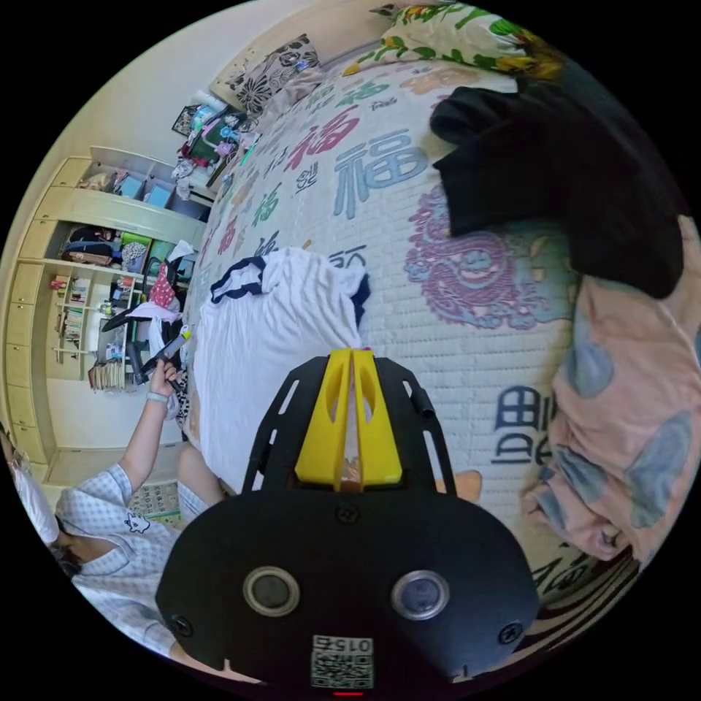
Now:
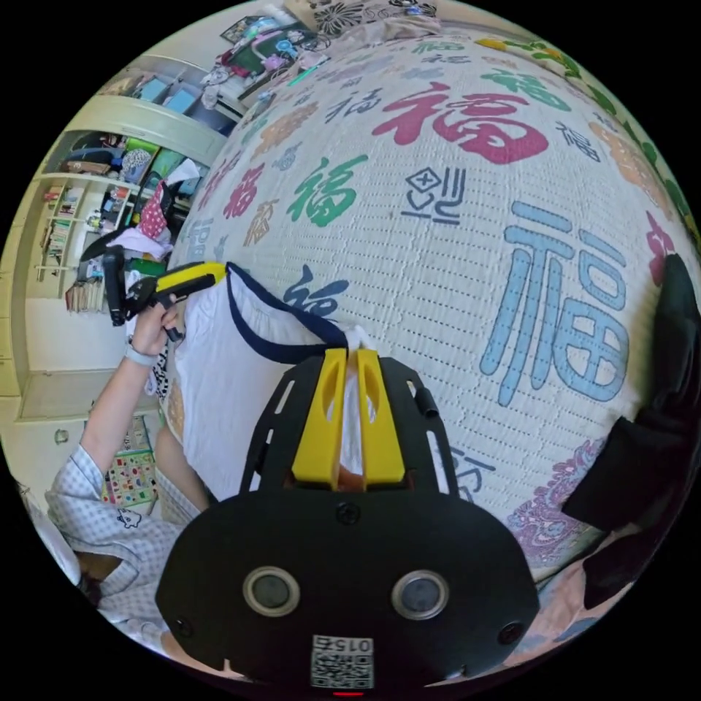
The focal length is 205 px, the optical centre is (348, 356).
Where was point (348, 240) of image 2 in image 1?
[277, 217]
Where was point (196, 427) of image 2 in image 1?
[209, 410]
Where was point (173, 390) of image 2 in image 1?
[193, 403]
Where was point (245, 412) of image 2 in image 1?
[238, 344]
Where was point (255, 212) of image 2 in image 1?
[235, 239]
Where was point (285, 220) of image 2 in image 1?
[251, 230]
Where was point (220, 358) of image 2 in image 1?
[222, 328]
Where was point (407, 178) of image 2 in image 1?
[296, 180]
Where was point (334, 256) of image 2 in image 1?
[272, 227]
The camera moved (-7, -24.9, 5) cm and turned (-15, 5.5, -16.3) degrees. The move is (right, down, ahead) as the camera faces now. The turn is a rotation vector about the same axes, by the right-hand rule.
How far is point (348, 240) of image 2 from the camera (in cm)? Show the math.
Match in image 1: (277, 217)
Lens distortion: too large to triangulate
Depth by eye ≈ 17.8 cm
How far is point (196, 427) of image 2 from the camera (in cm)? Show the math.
Match in image 1: (209, 410)
Lens distortion: too large to triangulate
Depth by eye ≈ 37.7 cm
